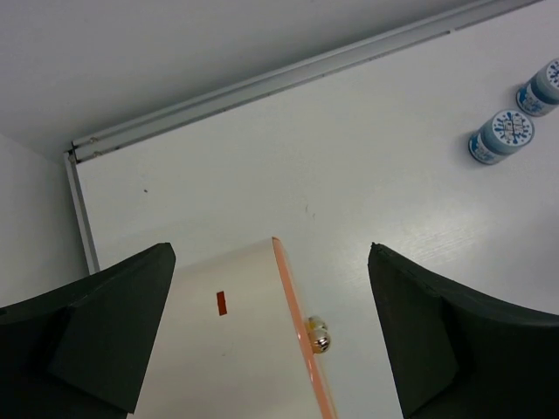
distance camera to the spot at (146, 105) (centimeters): 61
the spot at (46, 273) distance from lens (centimeters): 54
distance camera to the spot at (15, 156) (centimeters): 57
farther from viewpoint the spot at (156, 168) vs the spot at (39, 57): spot at (156, 168)
depth at the spot at (307, 233) (centimeters): 55
the spot at (61, 58) z-depth (centimeters): 47
